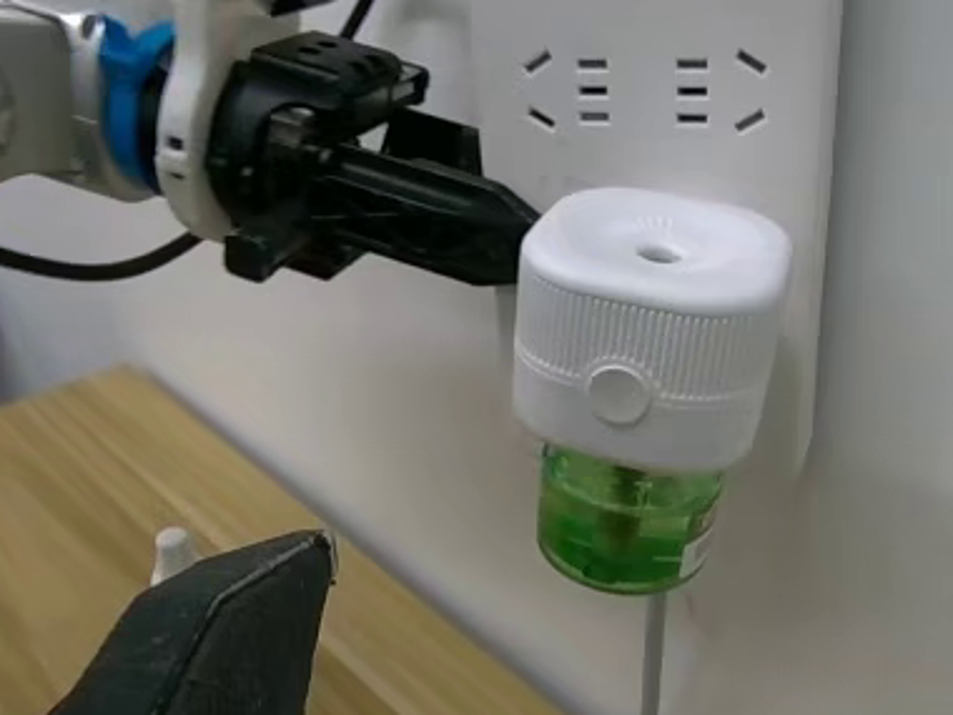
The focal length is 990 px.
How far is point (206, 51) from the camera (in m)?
0.255
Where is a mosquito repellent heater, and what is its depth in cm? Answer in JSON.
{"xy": [650, 334], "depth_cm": 19.5}
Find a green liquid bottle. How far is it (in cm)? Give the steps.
Location: (630, 518)
Endpoints: (538, 511), (706, 541)
Span in pixels = sqrt((706 - 538)**2 + (541 - 511)**2) = 171 px
Physical span ~ 4.1 cm
Depth = focal length * physical span / span in pixels = 990 * 4.1 / 171 = 23.7 cm
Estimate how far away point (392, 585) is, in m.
0.534
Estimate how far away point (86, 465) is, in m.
0.630
